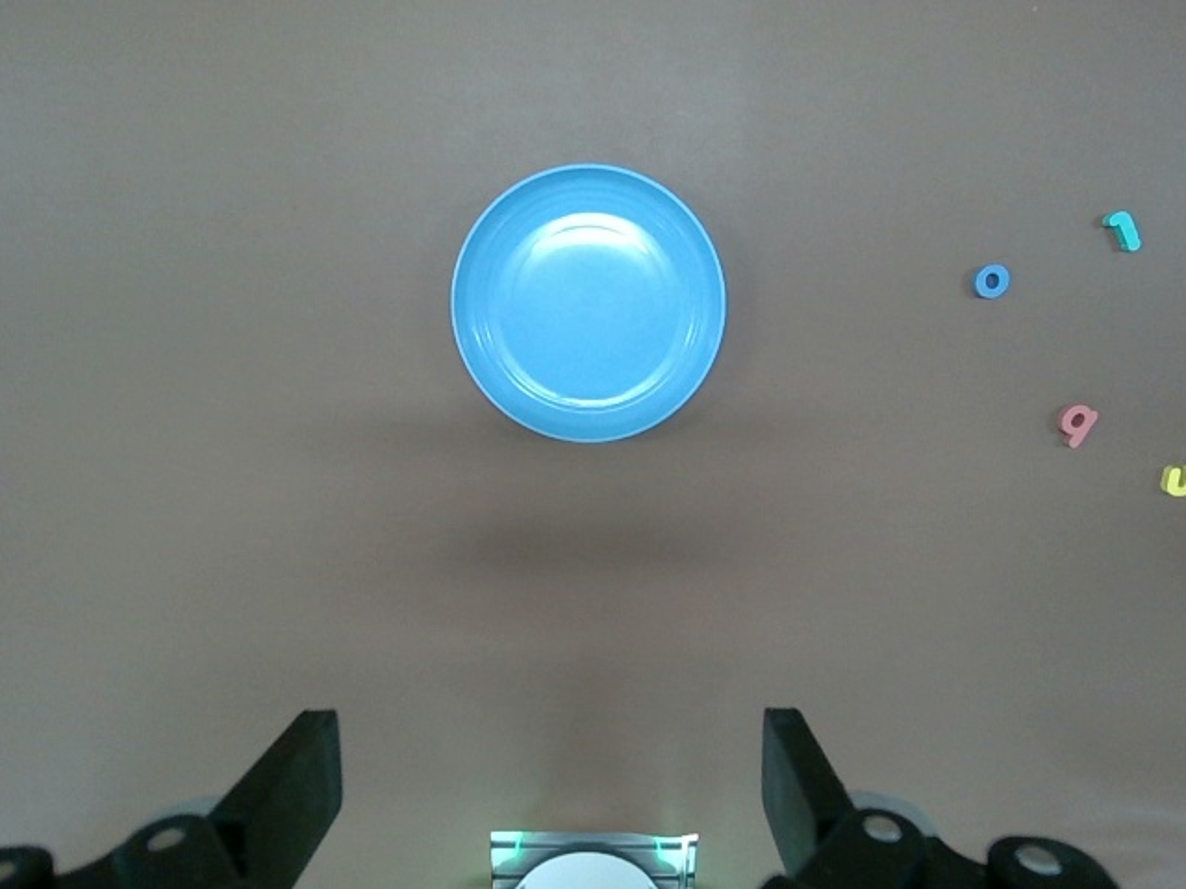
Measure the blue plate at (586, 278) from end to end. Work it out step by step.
True size ≈ 19.7 cm
Edge pixels: (589, 165), (589, 441)
Size in the image = 441 − 165 = 276 px
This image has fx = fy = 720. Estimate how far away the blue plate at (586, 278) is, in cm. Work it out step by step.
Distance from the camera = focal length × true size ÷ size in the image = 720 × 19.7 ÷ 276 = 51.4 cm
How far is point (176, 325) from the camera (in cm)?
54.1
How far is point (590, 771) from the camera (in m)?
0.65
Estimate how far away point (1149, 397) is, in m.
0.56
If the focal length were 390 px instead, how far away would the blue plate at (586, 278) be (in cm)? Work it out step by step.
Distance from the camera = focal length × true size ÷ size in the image = 390 × 19.7 ÷ 276 = 27.8 cm
